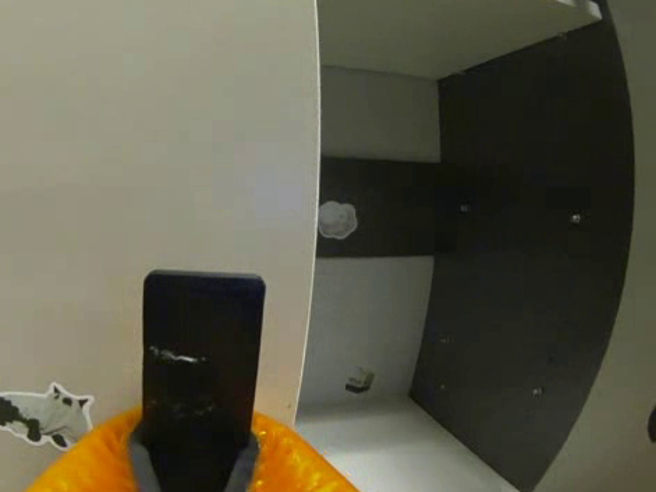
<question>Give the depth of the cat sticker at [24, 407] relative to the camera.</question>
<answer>~13.7cm</answer>
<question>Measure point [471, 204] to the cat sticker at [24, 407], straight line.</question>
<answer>~43.6cm</answer>
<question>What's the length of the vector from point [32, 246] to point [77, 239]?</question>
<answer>~1.8cm</answer>
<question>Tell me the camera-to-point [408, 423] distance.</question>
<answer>~50.6cm</answer>
